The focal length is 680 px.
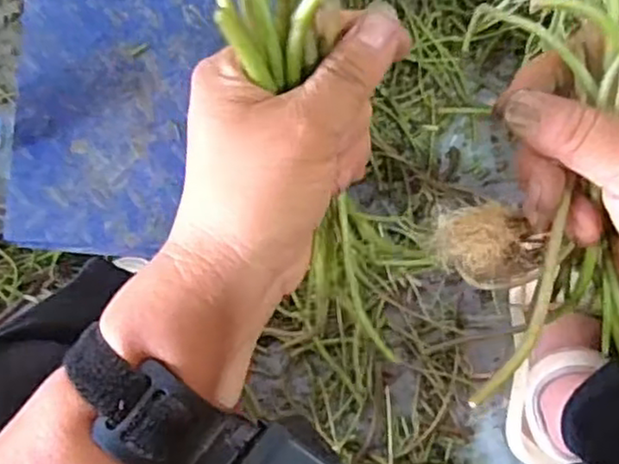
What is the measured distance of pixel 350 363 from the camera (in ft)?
2.405

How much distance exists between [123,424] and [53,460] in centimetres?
2.8

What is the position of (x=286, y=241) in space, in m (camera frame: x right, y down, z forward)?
(-0.009, 0.004, 0.244)

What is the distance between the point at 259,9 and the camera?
0.241 m

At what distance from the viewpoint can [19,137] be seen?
698 millimetres

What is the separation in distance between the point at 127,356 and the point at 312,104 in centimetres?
10.9

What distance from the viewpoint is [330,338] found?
0.737 metres

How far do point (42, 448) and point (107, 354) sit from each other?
0.040 meters

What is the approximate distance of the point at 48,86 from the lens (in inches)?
27.37

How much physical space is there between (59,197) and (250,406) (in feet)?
0.991

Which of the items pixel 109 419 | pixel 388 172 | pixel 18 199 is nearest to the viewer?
pixel 109 419

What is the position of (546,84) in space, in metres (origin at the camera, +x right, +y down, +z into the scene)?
(0.091, -0.055, 0.276)

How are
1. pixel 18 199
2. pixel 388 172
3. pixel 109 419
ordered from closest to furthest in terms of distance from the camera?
pixel 109 419 < pixel 18 199 < pixel 388 172

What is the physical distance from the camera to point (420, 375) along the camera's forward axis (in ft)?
2.399

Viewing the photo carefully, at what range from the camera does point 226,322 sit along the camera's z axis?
9.59 inches

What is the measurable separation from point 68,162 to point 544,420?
20.95 inches

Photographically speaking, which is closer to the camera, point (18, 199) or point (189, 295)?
point (189, 295)

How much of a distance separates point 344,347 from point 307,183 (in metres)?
0.520

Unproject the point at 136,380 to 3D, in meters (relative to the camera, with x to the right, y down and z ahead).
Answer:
(-0.062, 0.053, 0.233)

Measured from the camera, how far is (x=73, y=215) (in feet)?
2.196

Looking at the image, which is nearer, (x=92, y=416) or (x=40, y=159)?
(x=92, y=416)

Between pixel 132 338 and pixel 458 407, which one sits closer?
pixel 132 338

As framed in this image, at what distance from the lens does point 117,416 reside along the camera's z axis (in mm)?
229
